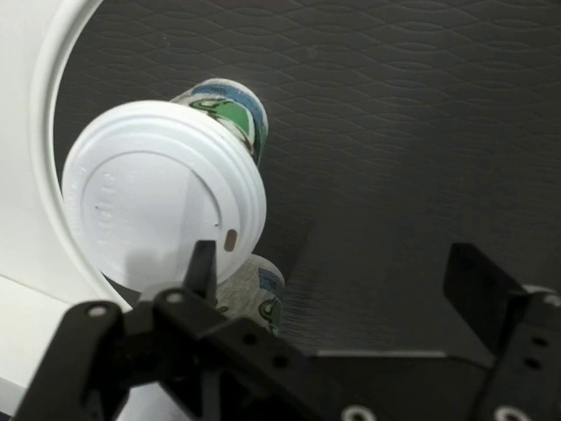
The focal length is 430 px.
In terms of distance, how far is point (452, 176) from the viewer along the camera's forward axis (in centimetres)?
27.5

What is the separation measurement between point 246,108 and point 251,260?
0.458ft

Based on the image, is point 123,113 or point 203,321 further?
point 123,113

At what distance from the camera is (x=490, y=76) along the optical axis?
238mm

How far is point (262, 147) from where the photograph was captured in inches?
10.47

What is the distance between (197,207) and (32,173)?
279 mm

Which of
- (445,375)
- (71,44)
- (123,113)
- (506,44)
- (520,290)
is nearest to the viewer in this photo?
(445,375)

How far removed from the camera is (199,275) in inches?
5.03

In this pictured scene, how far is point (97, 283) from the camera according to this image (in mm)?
414

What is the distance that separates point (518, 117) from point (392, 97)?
68mm

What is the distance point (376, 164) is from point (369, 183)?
0.015 metres

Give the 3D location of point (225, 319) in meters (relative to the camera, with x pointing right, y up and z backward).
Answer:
(-0.013, -0.025, -0.099)

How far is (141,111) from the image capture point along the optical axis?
0.164m

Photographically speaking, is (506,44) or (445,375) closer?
(445,375)

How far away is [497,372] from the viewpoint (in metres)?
0.083

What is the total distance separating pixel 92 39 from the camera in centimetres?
27.1

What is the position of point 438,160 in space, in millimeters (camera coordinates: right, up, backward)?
(97, 31, -271)

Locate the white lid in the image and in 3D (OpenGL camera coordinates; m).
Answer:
[153,198], at (-0.052, 0.005, -0.171)
